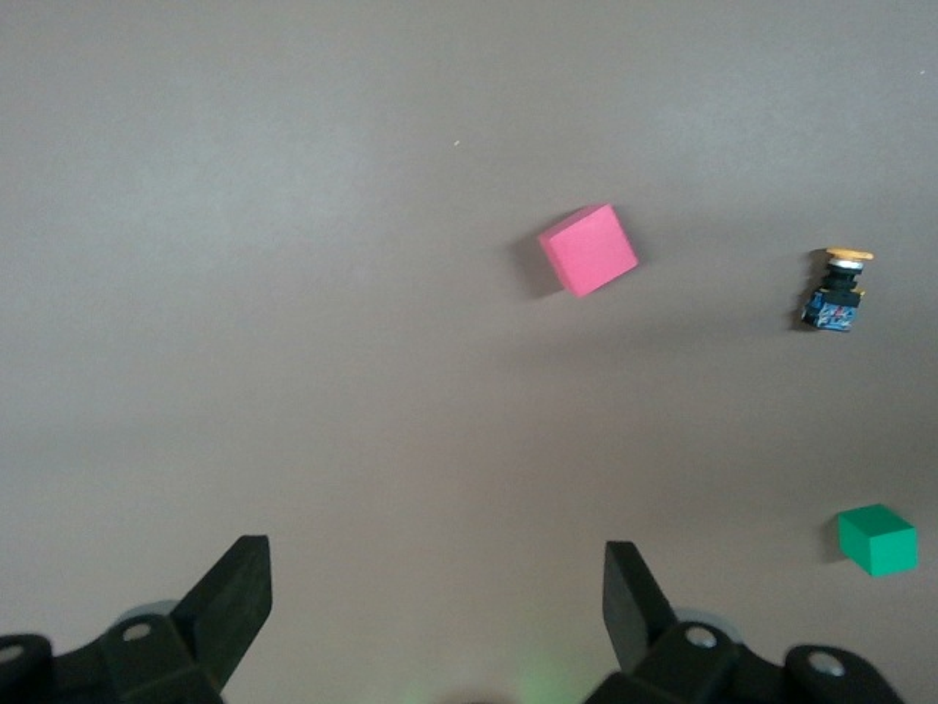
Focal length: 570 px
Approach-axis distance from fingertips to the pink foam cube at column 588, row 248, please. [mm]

337

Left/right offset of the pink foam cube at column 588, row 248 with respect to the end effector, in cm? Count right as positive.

10.9

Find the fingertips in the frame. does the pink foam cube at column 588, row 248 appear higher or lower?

higher

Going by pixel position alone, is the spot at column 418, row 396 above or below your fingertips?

above

